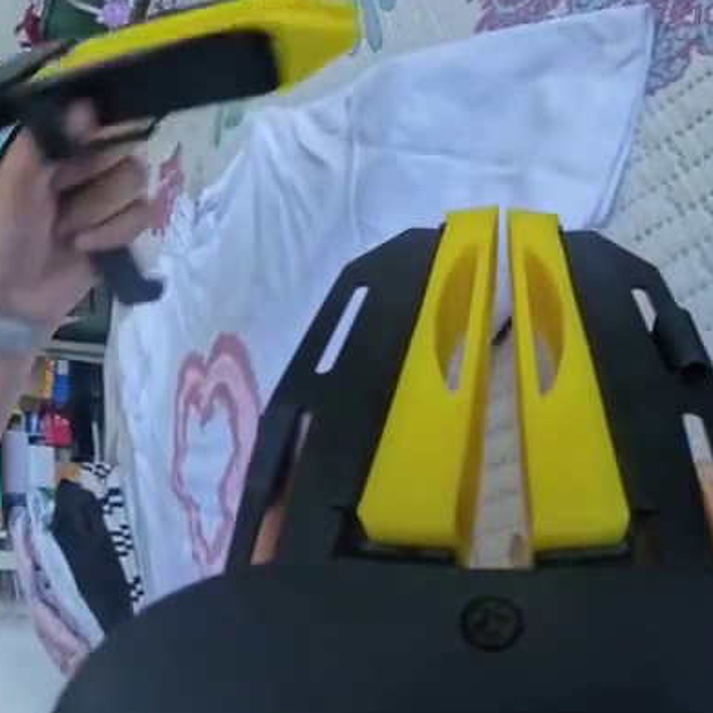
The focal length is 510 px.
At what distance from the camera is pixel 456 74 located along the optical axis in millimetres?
259

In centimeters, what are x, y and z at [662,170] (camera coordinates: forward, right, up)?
(16.6, 11.9, 7.0)

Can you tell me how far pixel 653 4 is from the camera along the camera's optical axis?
16.1 cm

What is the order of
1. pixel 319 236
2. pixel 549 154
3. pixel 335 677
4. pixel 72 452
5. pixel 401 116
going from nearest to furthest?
pixel 335 677
pixel 549 154
pixel 401 116
pixel 319 236
pixel 72 452

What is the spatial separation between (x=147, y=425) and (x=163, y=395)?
0.369 ft

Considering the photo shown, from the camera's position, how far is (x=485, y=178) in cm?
24.0

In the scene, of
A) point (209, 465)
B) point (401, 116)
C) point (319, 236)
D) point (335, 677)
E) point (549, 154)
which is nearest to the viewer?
point (335, 677)

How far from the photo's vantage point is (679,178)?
160mm

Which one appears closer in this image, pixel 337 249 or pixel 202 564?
pixel 337 249

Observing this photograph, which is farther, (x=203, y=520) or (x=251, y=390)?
(x=203, y=520)

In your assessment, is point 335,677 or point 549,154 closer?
point 335,677

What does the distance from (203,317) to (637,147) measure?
49.3cm

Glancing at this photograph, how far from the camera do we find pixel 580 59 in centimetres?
19.3

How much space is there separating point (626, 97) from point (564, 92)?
0.034 m

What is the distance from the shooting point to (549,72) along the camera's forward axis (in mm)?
208

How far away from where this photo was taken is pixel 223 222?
537 mm

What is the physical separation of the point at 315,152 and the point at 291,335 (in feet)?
0.464

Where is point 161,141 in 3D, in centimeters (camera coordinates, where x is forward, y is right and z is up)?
(88.1, -37.8, 37.0)

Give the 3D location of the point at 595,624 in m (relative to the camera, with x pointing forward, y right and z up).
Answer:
(0.048, 0.023, -0.030)

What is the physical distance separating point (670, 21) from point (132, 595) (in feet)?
3.571

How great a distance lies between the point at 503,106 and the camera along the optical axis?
0.756 ft

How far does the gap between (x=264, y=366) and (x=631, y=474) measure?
0.392 m

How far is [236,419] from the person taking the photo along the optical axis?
0.485 meters
